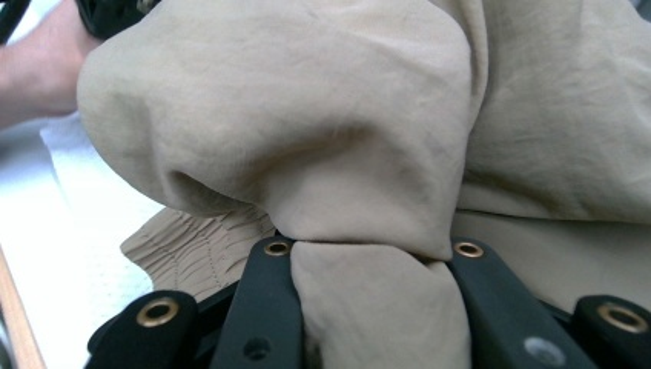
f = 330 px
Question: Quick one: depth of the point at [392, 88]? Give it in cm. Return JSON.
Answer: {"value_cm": 7.2}

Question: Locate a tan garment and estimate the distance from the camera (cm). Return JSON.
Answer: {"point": [307, 116], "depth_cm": 7.1}

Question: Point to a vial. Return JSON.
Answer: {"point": null}

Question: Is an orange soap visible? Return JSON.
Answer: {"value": false}

